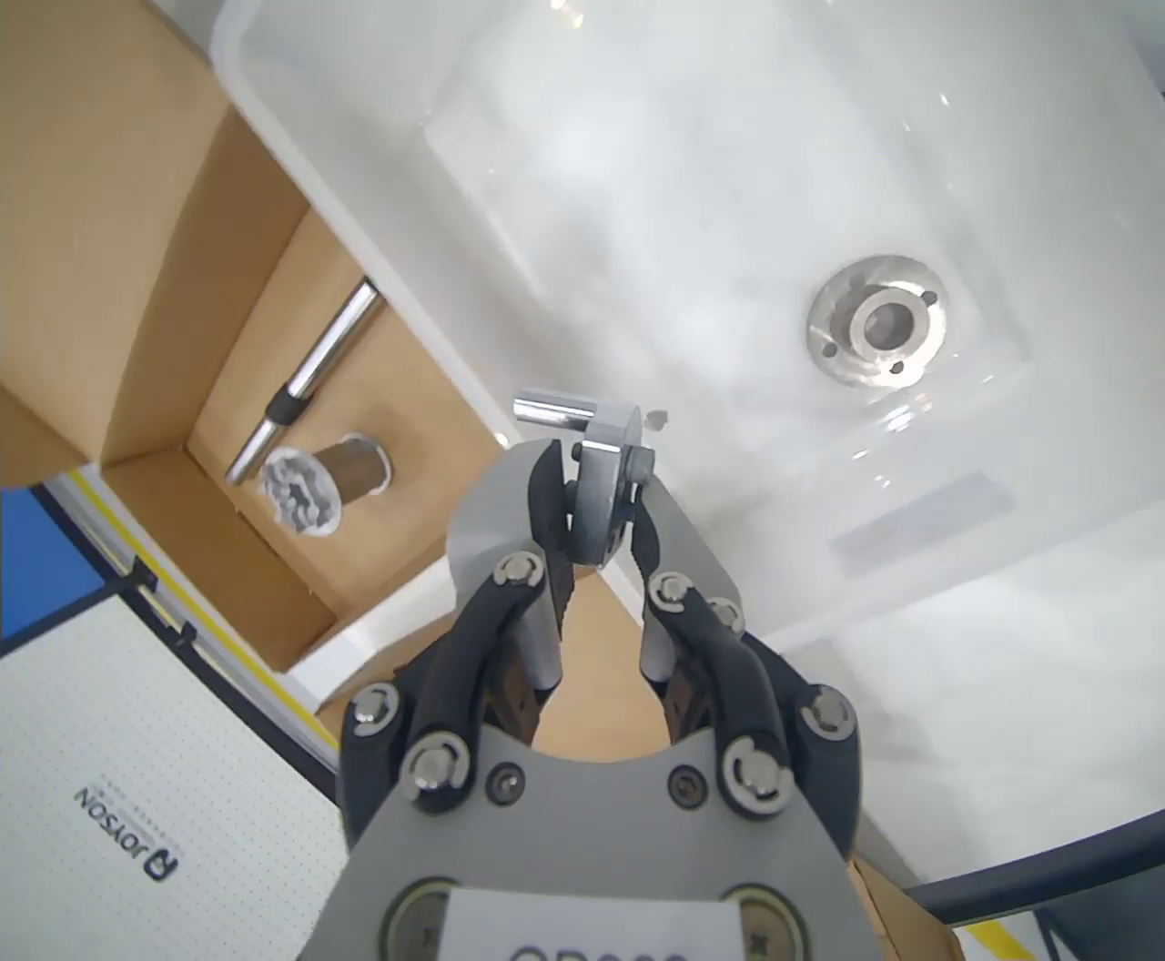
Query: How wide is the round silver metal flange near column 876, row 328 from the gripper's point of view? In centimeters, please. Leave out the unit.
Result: 5.8
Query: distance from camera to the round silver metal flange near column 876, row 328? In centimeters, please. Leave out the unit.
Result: 18.8
